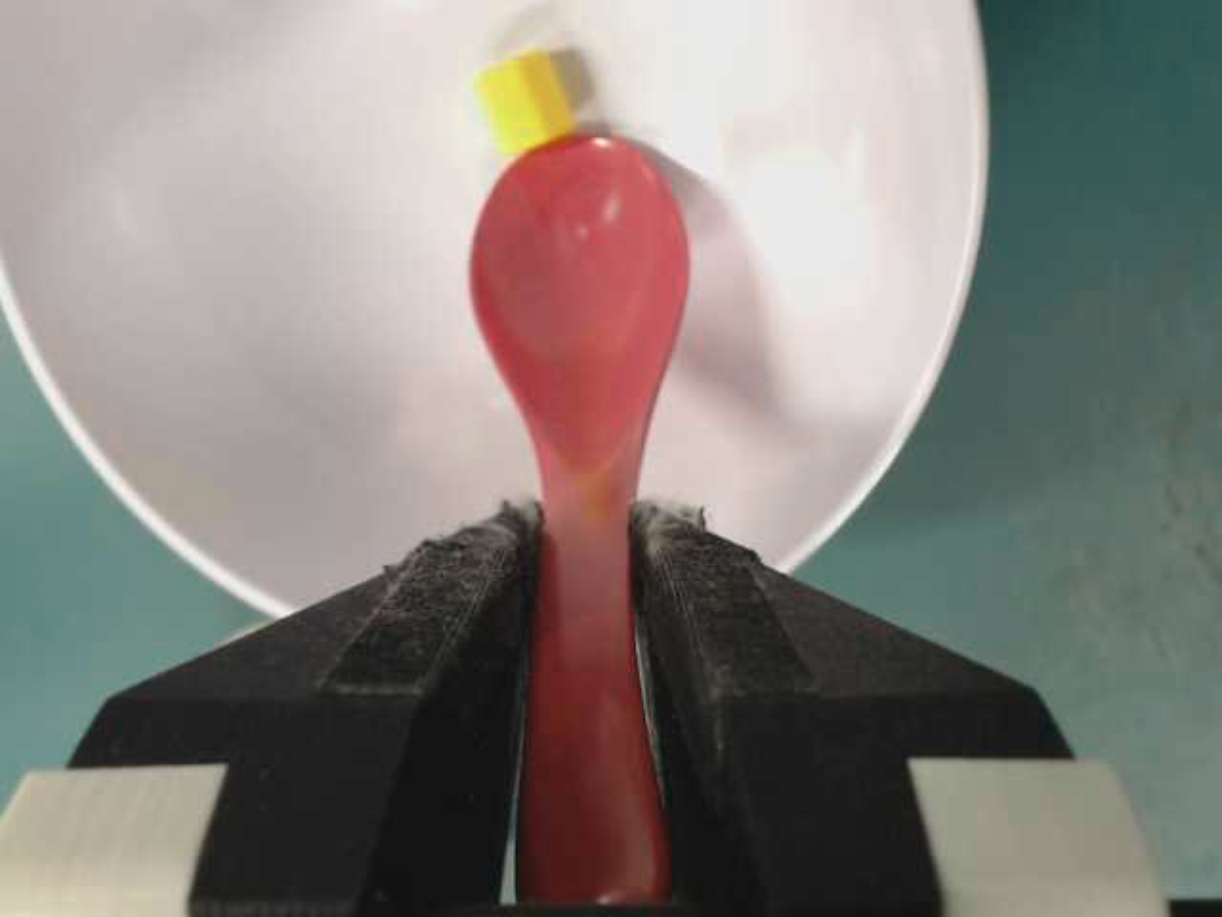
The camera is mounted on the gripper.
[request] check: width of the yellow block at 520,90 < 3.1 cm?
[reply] yep
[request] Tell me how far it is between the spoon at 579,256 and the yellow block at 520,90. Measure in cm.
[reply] It's about 4 cm.
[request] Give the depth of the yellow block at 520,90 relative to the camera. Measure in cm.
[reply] Roughly 20 cm from the viewpoint.
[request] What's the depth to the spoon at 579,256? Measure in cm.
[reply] Estimated at 19 cm.
